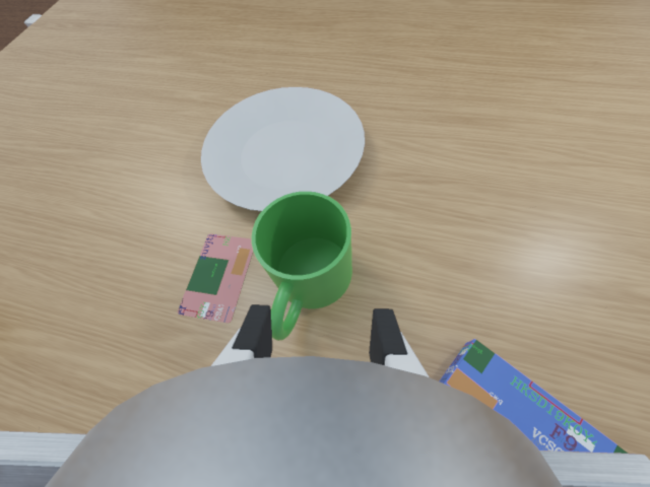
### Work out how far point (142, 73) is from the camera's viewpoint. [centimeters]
46.0cm or so.

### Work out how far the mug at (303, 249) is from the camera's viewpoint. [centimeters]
29.6cm or so.

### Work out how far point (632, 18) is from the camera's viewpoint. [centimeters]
41.5cm or so.

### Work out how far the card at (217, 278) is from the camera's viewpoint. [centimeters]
29.4cm or so.

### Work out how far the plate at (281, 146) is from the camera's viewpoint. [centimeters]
36.0cm or so.

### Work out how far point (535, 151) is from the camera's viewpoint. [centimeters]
32.9cm or so.

